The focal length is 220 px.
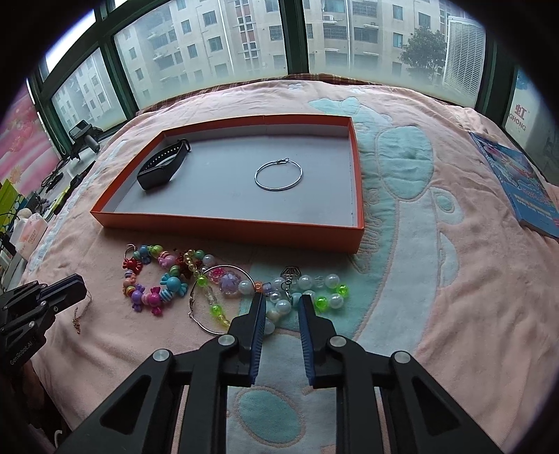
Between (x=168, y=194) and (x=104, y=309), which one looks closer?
(x=104, y=309)

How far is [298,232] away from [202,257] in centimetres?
7.4

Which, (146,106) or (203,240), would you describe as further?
(146,106)

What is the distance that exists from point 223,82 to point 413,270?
675mm

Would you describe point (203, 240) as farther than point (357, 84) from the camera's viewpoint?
No

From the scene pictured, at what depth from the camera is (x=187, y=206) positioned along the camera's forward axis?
0.666 feet

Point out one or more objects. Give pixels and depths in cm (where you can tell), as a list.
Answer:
- orange tray [227,231]: 15.4 cm
- pearl-and-green bead bracelet [314,290]
- candy-bead bracelet [154,276]
- blue book [524,185]
- silver hoop [278,175]
- black fitness band [162,162]

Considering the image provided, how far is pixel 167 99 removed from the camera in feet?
1.71

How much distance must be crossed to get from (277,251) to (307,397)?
0.10 m

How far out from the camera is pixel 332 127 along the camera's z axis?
244mm

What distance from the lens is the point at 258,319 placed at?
0.307 feet

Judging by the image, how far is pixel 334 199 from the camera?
18.4 centimetres

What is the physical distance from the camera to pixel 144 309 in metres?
0.14

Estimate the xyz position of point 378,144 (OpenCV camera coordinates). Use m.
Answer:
(0.128, -0.127, 0.240)

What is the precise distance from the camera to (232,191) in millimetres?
207

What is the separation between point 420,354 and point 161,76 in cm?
85.5

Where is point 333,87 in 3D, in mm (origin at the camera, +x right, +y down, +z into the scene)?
(123, -361, 397)

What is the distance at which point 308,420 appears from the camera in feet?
0.29
